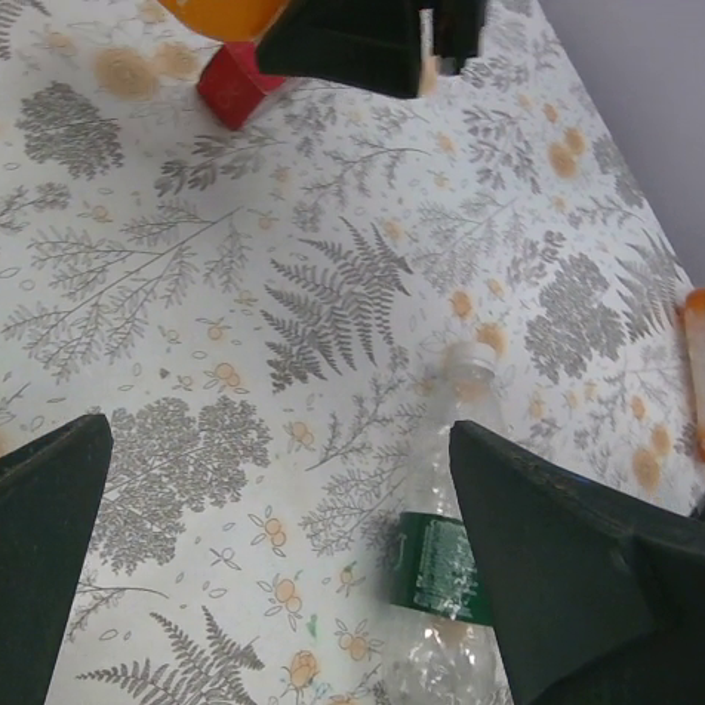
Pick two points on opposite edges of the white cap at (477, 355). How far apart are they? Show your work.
True size ≈ 3.6 cm
Opposite edges: (447, 353), (494, 357)
Size in the image = √((494 - 447)² + (357 - 353)²) = 47 px
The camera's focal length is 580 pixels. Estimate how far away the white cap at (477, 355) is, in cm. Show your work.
Depth = focal length × true size / size in the image = 580 × 3.6 / 47 = 44.4 cm
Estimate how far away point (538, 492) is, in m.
0.10
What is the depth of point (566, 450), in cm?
47.3
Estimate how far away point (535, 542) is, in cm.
10.2
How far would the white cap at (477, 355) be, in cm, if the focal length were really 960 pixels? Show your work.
Depth = focal length × true size / size in the image = 960 × 3.6 / 47 = 73.5 cm
